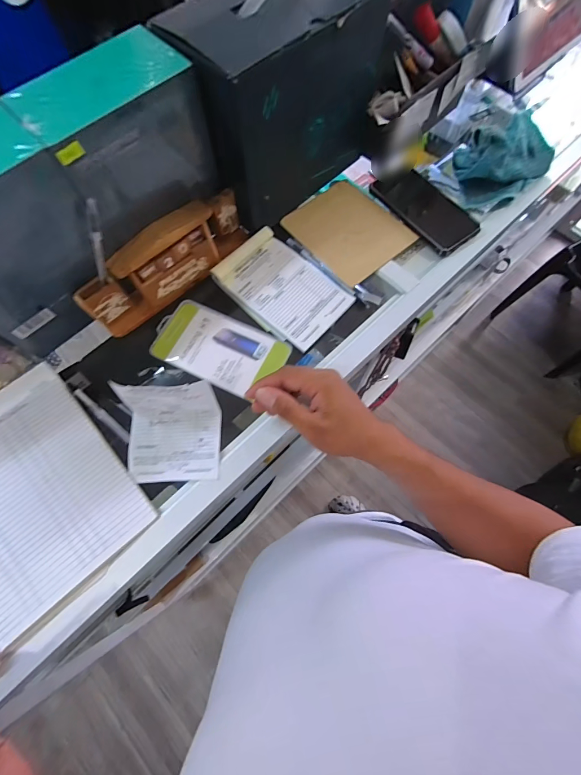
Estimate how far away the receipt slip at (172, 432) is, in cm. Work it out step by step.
Edge pixels: (110, 381), (216, 478)
Real span ~ 15.9 cm
Span in pixels = sqrt((216 - 110)**2 + (478 - 381)**2) = 144 px
Focal length ~ 350 px
Depth = focal length * real span / span in pixels = 350 * 15.9 / 144 = 38.6 cm
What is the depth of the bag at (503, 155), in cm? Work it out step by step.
Edge pixels: (459, 186), (541, 133)
Real span ~ 14.3 cm
Span in pixels = sqrt((541 - 459)**2 + (186 - 133)**2) = 98 px
Depth = focal length * real span / span in pixels = 350 * 14.3 / 98 = 51.1 cm
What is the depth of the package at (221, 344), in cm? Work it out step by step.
Edge pixels: (167, 319), (277, 370)
Real span ~ 15.9 cm
Span in pixels = sqrt((277 - 167)**2 + (370 - 319)**2) = 121 px
Depth = focal length * real span / span in pixels = 350 * 15.9 / 121 = 46.0 cm
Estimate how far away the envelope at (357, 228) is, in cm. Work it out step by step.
Edge pixels: (313, 198), (385, 265)
Real span ~ 14.5 cm
Span in pixels = sqrt((385 - 313)**2 + (265 - 198)**2) = 98 px
Depth = focal length * real span / span in pixels = 350 * 14.5 / 98 = 51.8 cm
